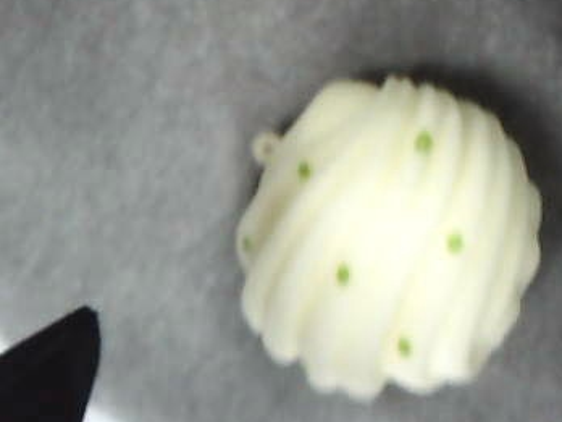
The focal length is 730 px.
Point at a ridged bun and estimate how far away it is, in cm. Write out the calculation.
Position in the image: (391, 238)
Edges: (389, 78), (389, 384)
Size in the image = 384 - 78 = 306 px
True size ≈ 5.4 cm
Distance = focal length × true size / size in the image = 730 × 5.4 / 306 = 12.9 cm
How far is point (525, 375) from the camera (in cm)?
14.7
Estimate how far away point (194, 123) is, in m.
0.15
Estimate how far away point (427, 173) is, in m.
0.12
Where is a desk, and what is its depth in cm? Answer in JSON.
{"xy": [50, 13], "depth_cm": 15.1}
